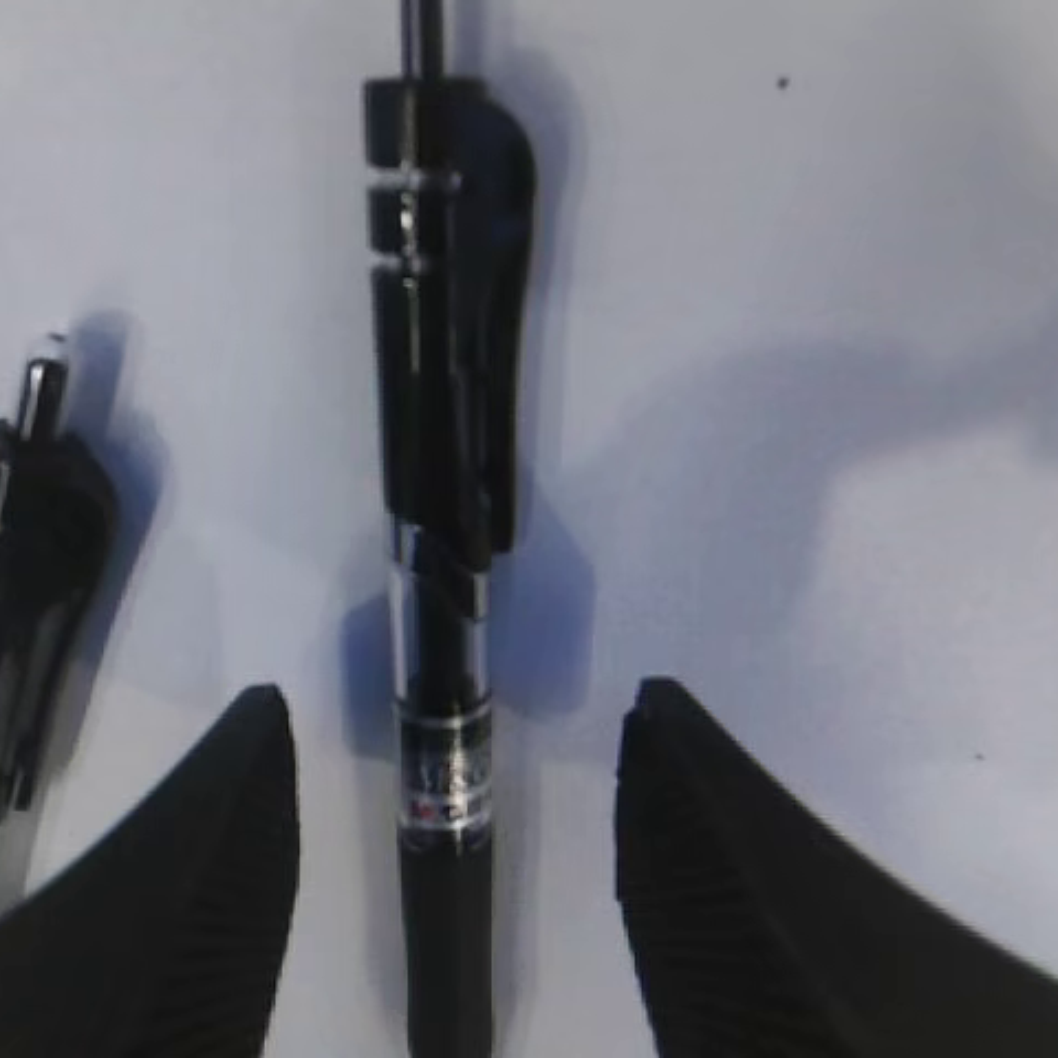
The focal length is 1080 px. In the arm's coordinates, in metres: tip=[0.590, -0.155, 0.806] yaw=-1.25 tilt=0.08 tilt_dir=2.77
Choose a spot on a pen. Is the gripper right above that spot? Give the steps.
Pen: pixel (441, 549)
Spot straight below the gripper: (450, 714)
Error right in the image ≈ -0.001 m
Error up in the image ≈ 0.020 m
Image right, in the arm's axes = (cos(yaw), sin(yaw)) = (cos(-1.25), sin(-1.25)) = (0.315, -0.949)
Image up, in the arm's axes = (-sin(yaw), cos(yaw)) = (0.949, 0.315)
Move = error right × image right + error up × image up = -0.001 × (0.315, -0.949) + 0.020 × (0.949, 0.315) = (0.019, 0.007) m
Goal = tip + move = (0.590, -0.155) + (0.019, 0.007) = (0.609, -0.148) m
Distance to move = √(0.019² + 0.007²) = 0.02025 m
Lined up (within 0.02 m)? 0.02025 ≥ 0.02, so no
